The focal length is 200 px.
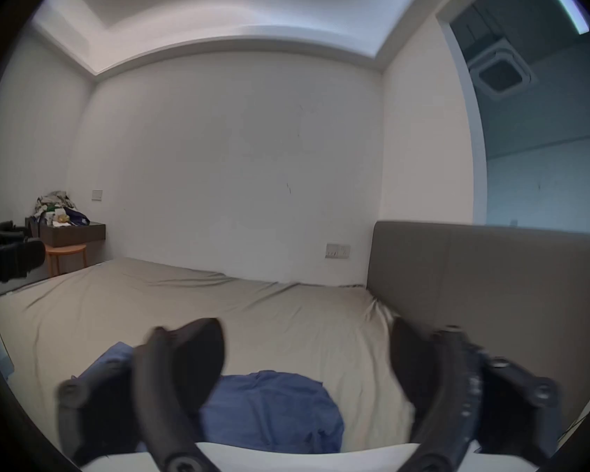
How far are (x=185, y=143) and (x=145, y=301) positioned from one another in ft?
3.708

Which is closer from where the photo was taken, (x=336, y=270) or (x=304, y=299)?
(x=304, y=299)

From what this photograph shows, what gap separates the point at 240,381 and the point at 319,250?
3.445 feet

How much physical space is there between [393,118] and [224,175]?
1.308 meters

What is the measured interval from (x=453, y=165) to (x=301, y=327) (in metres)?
0.995

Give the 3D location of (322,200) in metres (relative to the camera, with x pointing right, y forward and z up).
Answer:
(0.188, 1.355, 0.251)

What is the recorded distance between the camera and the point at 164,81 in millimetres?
1162

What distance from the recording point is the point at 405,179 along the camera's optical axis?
1054 mm

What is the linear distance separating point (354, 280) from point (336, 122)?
1.206 metres

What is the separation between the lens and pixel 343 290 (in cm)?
131.8

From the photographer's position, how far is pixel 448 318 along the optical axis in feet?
1.835

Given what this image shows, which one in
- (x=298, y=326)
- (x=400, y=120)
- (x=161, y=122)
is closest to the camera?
(x=298, y=326)

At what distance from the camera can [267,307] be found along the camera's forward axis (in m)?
0.963

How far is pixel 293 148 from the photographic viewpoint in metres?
1.310

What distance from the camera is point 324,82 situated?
126.7 centimetres

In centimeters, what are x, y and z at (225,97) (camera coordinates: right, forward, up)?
(-56.0, 123.4, 105.7)

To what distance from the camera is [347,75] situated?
1266 mm

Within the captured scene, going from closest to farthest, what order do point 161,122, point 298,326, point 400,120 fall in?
point 298,326, point 400,120, point 161,122

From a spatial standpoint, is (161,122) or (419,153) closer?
(419,153)

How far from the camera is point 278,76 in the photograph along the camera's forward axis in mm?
1240

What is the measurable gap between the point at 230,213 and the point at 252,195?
0.660 feet

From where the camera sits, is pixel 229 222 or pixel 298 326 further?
pixel 229 222

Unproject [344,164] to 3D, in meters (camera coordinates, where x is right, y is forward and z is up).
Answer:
(0.354, 1.340, 0.521)
